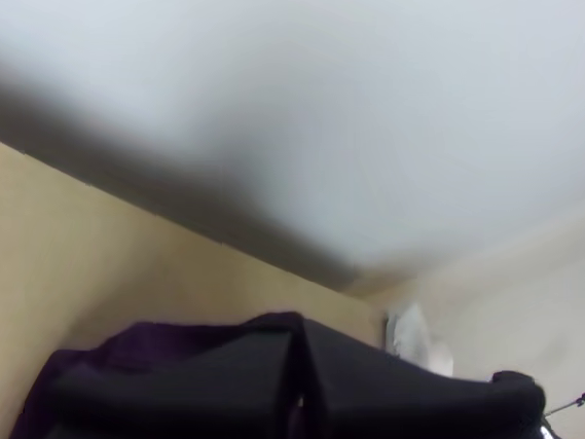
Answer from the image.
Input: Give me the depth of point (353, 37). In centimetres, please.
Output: 43.3 cm
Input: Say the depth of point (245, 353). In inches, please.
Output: 2.6 in
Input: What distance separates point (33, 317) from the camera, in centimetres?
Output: 20.3 cm
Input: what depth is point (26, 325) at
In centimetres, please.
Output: 19.5 cm
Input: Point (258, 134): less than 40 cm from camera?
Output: No
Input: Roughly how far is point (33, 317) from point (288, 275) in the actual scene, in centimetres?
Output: 38.0 cm
